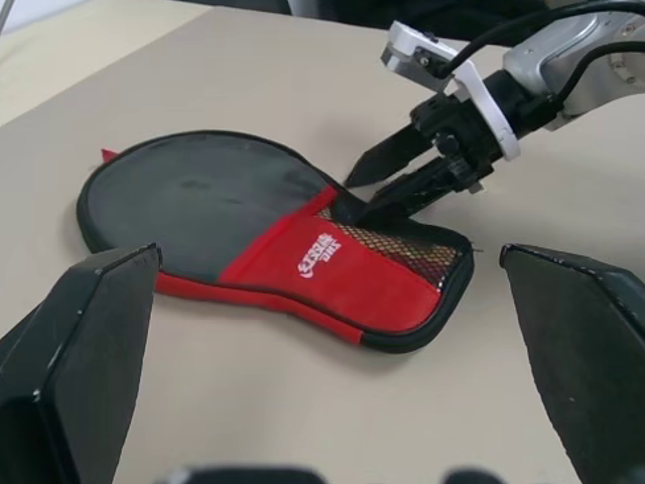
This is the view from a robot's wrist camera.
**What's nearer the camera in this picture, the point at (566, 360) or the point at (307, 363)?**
point at (566, 360)

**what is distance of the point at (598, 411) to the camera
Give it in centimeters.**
7.6

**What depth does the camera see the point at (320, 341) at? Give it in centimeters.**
29.9

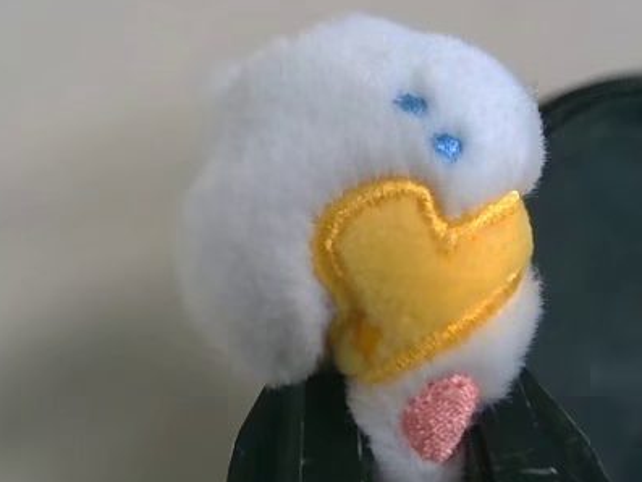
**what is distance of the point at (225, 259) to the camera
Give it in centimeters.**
6.8

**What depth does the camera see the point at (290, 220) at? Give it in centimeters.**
6.7

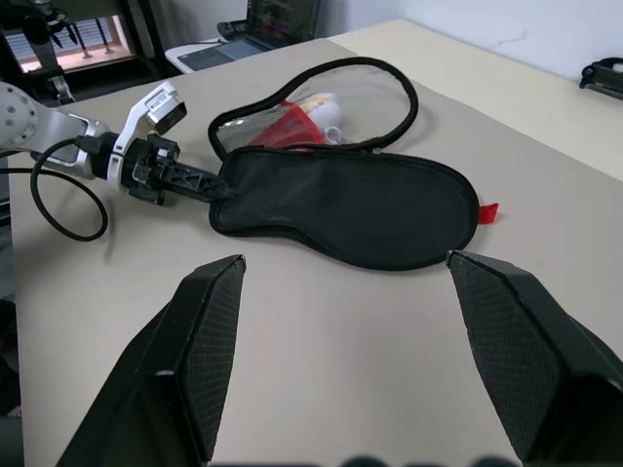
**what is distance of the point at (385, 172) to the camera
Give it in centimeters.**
44.5

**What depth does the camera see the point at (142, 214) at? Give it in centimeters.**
41.4

